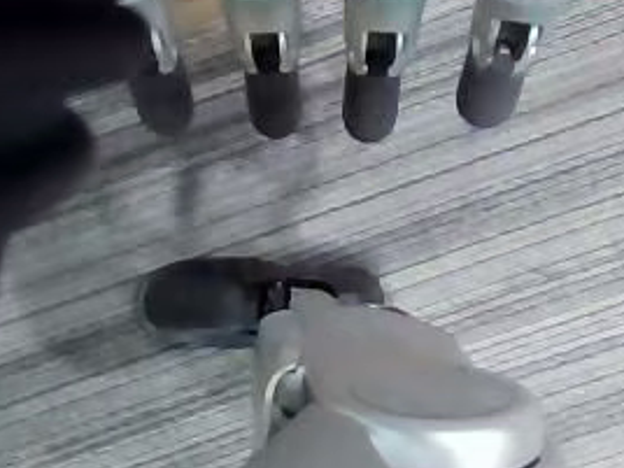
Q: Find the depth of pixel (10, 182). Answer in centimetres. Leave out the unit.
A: 6.7
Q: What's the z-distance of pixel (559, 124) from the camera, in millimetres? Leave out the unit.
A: 592
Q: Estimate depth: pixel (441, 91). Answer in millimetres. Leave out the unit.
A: 587
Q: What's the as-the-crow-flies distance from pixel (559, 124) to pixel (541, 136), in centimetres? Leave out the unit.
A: 1.7
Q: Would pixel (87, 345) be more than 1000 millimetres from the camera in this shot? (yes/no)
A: No.
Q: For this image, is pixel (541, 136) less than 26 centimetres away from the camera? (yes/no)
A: No.
